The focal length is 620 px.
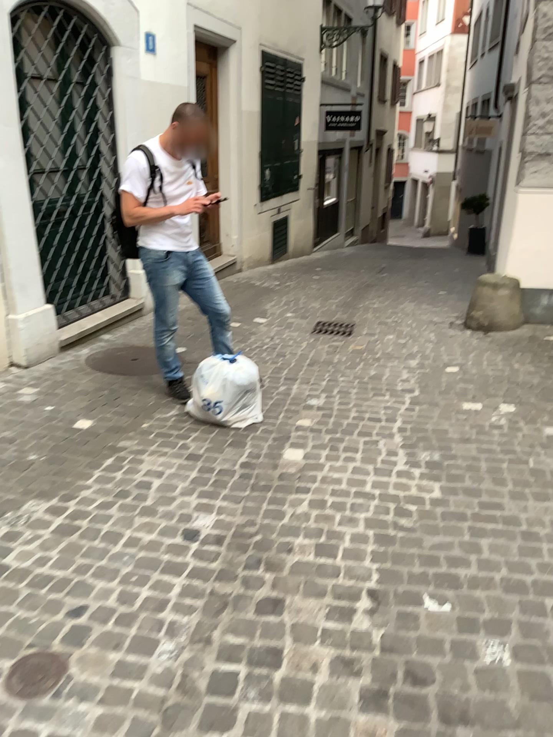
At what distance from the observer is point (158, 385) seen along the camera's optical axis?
4.08 m

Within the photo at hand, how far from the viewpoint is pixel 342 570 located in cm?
229

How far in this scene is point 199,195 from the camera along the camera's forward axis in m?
3.43

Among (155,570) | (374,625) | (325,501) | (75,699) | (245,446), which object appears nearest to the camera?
(75,699)

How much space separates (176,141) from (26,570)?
2271mm

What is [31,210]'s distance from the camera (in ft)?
14.0

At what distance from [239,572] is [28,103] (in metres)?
3.58

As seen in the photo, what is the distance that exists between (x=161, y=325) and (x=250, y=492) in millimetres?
1325

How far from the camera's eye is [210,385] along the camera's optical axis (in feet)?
11.1

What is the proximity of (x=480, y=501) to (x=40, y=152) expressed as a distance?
3.76 metres

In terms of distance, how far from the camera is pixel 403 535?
2.48m

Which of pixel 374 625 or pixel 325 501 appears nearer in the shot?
pixel 374 625

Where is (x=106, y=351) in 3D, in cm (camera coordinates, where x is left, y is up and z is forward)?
(130, 11, 467)

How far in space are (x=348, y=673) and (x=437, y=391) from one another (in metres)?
2.45

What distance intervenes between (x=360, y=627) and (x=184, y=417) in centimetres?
190

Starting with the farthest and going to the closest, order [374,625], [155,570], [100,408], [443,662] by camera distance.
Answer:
[100,408] → [155,570] → [374,625] → [443,662]

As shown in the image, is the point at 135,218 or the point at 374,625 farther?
the point at 135,218

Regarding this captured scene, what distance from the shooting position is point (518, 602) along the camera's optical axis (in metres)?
2.10

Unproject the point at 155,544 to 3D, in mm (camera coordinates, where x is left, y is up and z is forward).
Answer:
(484, -705, 2443)

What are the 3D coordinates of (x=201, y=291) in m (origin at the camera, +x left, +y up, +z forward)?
(0.46, 0.46, 3.74)

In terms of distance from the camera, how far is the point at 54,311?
16.3ft

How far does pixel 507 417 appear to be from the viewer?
3.58 m

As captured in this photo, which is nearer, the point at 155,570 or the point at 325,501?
the point at 155,570
